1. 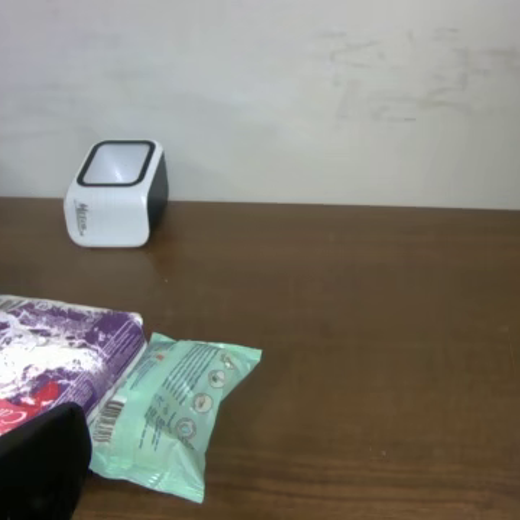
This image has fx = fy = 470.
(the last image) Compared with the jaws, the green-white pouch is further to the left in the image.
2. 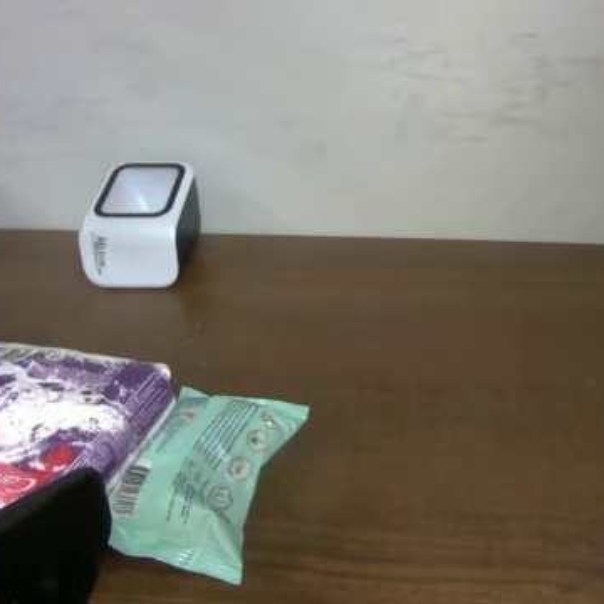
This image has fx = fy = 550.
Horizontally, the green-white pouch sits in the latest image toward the left.
